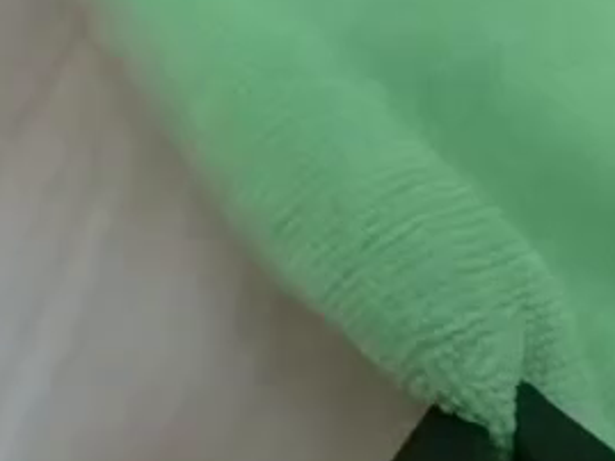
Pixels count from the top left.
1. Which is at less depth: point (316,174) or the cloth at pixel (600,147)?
Point (316,174) is nearer the lens.
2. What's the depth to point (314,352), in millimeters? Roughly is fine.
Approximately 135 mm.
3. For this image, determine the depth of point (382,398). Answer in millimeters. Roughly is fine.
The depth is 135 mm.
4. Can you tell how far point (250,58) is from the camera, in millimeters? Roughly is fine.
Roughly 132 mm from the viewpoint.
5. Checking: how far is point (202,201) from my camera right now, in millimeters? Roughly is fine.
Depth: 141 mm.
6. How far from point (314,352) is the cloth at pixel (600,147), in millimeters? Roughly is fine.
Approximately 72 mm.
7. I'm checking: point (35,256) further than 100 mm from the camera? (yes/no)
Yes
